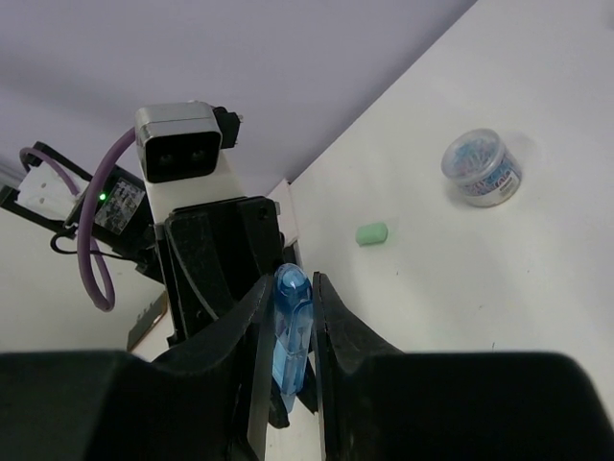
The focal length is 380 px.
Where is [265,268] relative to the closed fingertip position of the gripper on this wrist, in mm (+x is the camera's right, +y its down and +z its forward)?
(-21, 1, 75)

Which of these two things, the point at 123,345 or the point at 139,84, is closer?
the point at 139,84

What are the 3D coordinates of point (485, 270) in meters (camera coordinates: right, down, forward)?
(0.163, 0.034, 0.347)

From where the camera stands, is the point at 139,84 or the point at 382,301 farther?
the point at 139,84

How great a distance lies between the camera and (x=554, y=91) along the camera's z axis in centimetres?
38.6

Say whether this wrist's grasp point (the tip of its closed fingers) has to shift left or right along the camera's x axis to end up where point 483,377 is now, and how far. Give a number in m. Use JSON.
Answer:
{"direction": "right", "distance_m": 0.020}

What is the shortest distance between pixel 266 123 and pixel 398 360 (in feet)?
2.249

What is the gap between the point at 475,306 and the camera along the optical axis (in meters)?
0.337

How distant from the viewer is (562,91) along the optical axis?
0.379m

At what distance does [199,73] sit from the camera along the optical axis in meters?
0.609

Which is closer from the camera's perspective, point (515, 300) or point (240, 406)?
point (240, 406)

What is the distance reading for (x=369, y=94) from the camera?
673 millimetres

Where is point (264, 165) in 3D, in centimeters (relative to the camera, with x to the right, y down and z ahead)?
(-8.6, -13.1, 73.7)

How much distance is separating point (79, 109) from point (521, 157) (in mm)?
646

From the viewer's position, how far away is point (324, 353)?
74 millimetres

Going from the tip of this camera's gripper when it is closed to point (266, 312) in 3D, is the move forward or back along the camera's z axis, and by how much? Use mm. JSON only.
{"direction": "back", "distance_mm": 46}

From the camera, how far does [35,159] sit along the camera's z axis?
0.446 metres

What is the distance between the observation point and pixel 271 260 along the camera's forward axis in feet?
0.746

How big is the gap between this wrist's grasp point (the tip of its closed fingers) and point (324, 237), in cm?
41.5

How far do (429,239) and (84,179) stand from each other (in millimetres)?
443

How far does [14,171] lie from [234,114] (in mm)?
640

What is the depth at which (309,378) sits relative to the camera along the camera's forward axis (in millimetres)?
204

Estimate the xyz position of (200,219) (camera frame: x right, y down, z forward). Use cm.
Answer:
(-6.2, -0.8, 21.5)

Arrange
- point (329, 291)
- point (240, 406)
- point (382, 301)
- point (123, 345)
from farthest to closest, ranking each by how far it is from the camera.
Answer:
point (123, 345) → point (382, 301) → point (329, 291) → point (240, 406)

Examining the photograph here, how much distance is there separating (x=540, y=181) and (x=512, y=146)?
2.37 inches

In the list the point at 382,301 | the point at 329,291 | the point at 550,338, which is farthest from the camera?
the point at 382,301

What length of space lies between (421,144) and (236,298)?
374 millimetres
